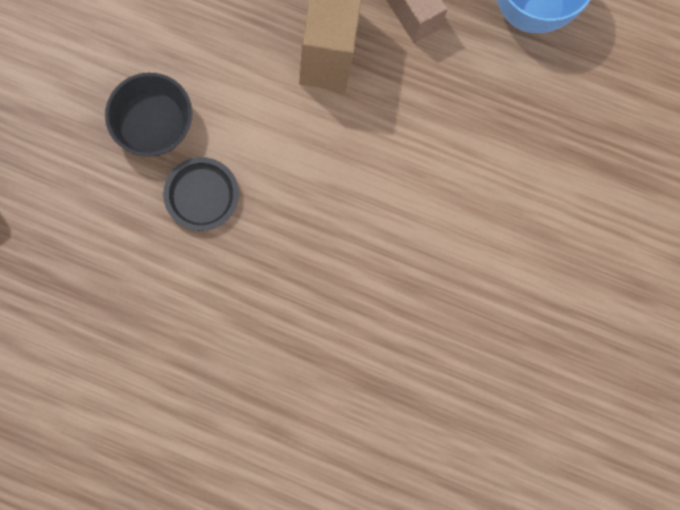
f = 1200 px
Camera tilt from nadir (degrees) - 11 deg
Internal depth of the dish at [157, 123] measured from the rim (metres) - 0.02 m
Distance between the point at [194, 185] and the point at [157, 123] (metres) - 0.05 m
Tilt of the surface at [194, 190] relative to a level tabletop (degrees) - 0 deg
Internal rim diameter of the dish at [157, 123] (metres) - 0.06 m
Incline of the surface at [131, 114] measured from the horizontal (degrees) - 1 deg
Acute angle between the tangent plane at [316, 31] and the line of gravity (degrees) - 90 deg
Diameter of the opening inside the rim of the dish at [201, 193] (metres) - 0.05 m
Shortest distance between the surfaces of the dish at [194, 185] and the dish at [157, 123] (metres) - 0.01 m
